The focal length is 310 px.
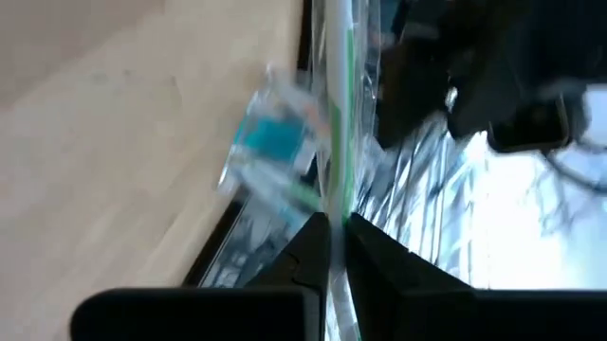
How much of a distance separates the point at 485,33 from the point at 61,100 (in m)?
0.201

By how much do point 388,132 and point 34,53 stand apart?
0.167 m

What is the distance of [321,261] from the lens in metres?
0.069

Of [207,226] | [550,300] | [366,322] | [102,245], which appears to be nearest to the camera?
[550,300]

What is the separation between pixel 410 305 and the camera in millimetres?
52

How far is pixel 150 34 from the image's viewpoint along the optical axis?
7.53 inches

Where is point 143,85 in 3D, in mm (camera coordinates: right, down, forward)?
(-106, -58, 201)

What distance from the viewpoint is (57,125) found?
152 mm

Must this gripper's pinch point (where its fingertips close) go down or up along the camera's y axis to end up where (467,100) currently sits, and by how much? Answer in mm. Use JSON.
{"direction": "up", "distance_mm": 48}

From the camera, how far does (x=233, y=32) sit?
0.957 feet

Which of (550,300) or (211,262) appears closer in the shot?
(550,300)

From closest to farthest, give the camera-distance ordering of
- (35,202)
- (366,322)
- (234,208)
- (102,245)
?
(366,322) < (35,202) < (102,245) < (234,208)

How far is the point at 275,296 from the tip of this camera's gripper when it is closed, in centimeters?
7.6

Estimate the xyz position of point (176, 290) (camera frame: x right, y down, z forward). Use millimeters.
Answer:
(-15, 14, 35)

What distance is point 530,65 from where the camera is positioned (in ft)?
0.439

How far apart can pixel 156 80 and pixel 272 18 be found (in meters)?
0.212

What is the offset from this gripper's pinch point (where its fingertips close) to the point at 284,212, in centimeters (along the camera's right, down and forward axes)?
(-3.7, 3.4, 29.1)

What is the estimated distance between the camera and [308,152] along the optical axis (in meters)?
0.412

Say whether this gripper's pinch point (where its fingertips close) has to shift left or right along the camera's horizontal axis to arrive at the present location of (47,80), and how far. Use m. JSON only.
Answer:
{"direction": "left", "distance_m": 0.130}

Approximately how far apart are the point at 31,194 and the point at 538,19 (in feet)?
0.818

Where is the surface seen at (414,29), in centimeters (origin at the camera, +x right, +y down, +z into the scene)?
(6.7, -8.7, 18.6)

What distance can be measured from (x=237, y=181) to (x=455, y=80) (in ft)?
1.065

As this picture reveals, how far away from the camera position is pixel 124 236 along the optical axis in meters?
0.235

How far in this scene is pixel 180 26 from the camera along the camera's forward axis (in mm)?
216

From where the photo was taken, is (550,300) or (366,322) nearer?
(550,300)

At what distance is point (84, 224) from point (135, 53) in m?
0.112
